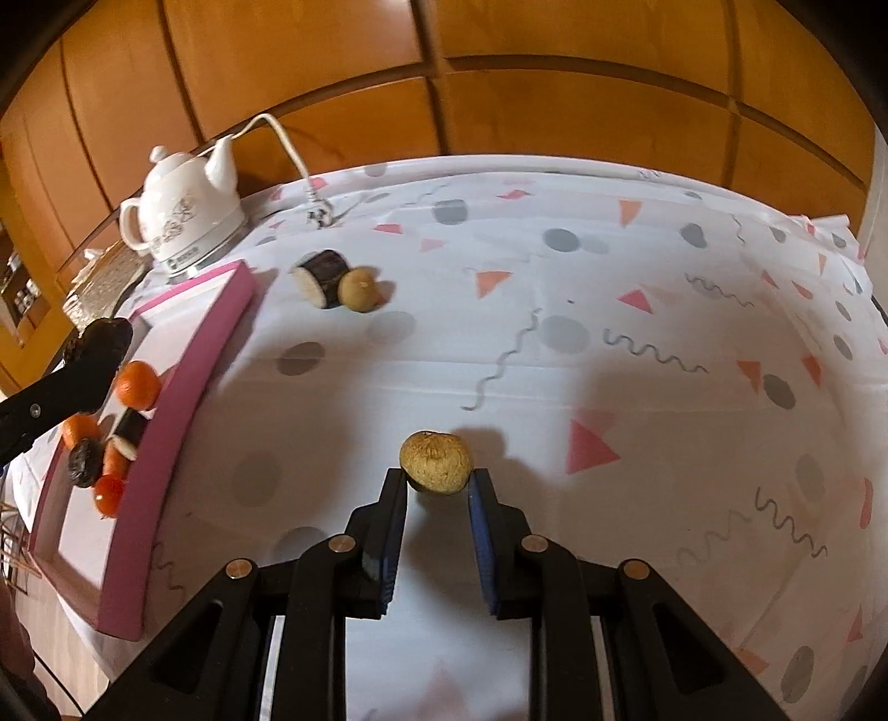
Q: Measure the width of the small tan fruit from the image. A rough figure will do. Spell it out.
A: One inch
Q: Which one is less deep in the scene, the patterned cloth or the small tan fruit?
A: The patterned cloth
